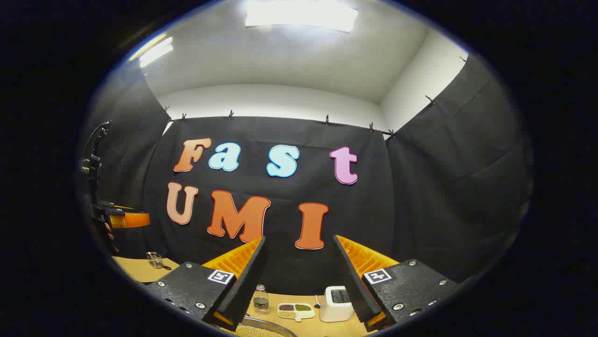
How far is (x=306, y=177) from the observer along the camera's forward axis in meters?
0.773

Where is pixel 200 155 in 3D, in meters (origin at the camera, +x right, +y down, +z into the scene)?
(-0.580, -0.191, 0.792)

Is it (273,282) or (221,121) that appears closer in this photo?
(273,282)

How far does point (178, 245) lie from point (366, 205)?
1.122 m

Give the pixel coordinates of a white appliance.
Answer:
(337, 303)

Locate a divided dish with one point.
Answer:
(295, 309)

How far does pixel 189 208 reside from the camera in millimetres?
705

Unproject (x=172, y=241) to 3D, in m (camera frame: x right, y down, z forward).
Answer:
(-0.732, 0.391, 0.616)

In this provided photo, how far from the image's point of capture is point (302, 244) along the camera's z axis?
2.225 ft

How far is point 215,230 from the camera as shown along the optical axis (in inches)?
27.34

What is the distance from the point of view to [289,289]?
60.4 centimetres

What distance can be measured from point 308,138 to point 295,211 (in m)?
0.475

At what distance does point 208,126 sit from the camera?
86.3 centimetres

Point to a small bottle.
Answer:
[261,300]

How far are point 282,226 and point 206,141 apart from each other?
739 mm

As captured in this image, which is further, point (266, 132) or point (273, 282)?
point (266, 132)

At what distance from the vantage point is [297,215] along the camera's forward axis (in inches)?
28.47

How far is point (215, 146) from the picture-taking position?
828mm

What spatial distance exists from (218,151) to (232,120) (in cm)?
28.6
